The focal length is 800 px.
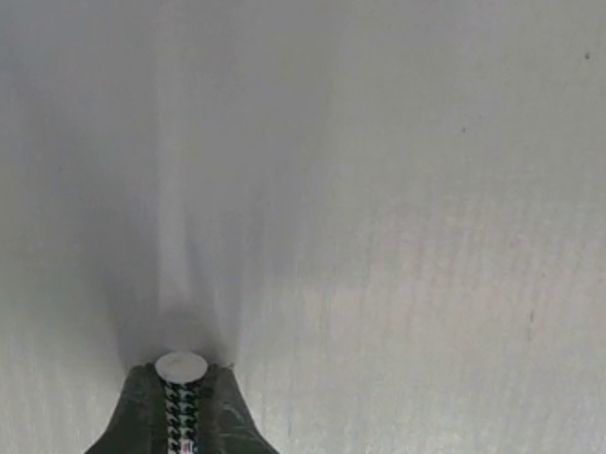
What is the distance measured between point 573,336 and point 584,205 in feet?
0.086

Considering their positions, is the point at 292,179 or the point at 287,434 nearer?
the point at 292,179

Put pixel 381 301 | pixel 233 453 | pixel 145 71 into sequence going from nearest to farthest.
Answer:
pixel 233 453 < pixel 145 71 < pixel 381 301

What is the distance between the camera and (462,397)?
0.152m

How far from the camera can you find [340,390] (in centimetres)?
14.9

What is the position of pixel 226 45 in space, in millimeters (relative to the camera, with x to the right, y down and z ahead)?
(-12, -27, 119)

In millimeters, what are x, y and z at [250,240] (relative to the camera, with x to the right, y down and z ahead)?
(-9, 2, 134)

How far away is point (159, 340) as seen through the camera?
141mm

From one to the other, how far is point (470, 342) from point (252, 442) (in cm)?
5.9

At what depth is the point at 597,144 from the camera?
0.132m

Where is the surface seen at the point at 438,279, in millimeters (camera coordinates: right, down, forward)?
(23, 9, 140)

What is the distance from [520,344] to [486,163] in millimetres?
37

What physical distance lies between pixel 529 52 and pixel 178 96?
0.052 metres

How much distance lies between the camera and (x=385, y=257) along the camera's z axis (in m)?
0.137

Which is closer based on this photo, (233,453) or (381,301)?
(233,453)

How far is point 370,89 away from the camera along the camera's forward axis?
0.408 ft

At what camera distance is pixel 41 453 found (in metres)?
0.150

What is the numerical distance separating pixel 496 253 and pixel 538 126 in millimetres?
22

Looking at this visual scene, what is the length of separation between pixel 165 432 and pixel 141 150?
1.79 inches

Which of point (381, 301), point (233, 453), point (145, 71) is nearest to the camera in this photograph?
point (233, 453)

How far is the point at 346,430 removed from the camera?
15.4 centimetres

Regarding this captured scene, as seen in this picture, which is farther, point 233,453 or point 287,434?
point 287,434

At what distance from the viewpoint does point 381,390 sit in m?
0.150
